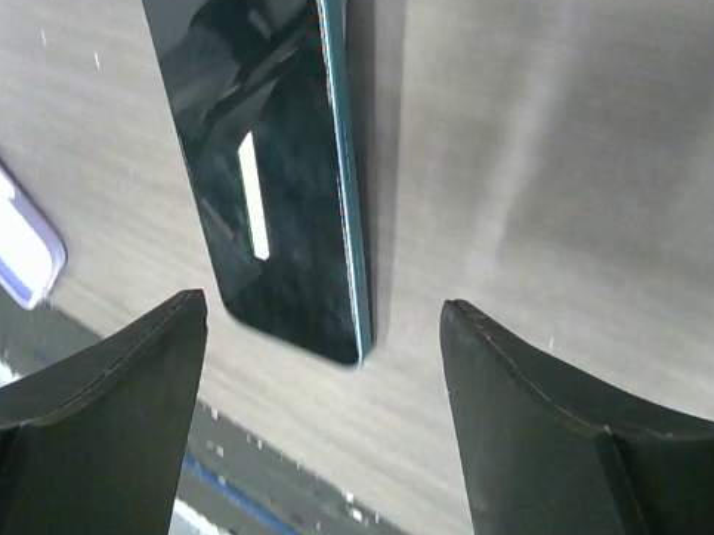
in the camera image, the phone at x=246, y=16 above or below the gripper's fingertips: above
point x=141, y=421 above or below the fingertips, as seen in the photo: below
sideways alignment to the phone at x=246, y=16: 2 centimeters to the left
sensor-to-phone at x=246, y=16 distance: 17 centimeters
